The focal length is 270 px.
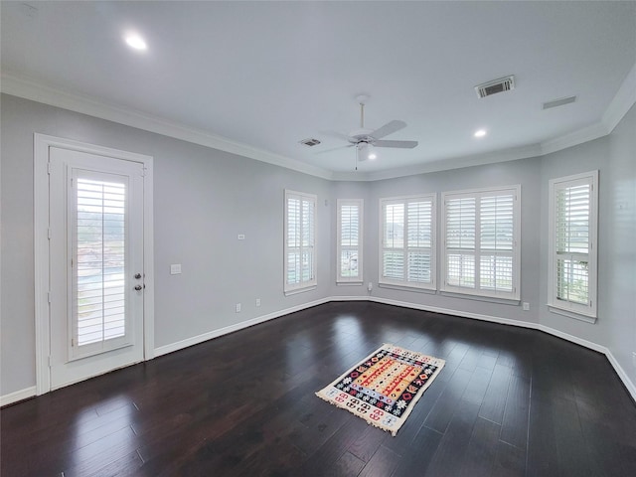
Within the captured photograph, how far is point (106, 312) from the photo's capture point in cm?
293

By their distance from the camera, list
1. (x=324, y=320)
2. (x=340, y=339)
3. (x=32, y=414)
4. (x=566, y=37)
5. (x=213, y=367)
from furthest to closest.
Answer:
(x=324, y=320) → (x=340, y=339) → (x=213, y=367) → (x=32, y=414) → (x=566, y=37)

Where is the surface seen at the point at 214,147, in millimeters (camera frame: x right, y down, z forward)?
(-1477, -1293, 3879)

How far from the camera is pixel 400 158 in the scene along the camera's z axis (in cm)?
489

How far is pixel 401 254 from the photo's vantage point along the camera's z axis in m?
5.66

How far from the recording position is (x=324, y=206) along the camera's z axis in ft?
19.2

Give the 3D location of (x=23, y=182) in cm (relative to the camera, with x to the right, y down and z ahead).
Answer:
(-267, -51, 247)

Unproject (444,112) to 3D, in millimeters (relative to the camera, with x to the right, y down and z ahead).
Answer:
(1432, -1421, 3082)

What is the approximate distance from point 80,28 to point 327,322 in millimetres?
4332

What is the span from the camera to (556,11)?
1.69 m

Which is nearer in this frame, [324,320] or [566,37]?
[566,37]

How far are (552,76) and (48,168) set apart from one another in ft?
15.2

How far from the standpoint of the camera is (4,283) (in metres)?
2.39

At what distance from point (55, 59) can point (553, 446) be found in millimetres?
4744

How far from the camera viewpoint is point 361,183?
19.9ft

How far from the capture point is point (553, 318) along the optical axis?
407cm

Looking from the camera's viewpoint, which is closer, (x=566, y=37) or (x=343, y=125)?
(x=566, y=37)

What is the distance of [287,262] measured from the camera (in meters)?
5.03

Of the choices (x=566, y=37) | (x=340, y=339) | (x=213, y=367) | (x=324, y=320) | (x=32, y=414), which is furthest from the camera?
(x=324, y=320)

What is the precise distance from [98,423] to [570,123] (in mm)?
5797

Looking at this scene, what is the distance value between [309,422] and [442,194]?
14.6 feet

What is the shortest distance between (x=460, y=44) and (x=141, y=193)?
135 inches

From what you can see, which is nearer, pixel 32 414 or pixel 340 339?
pixel 32 414
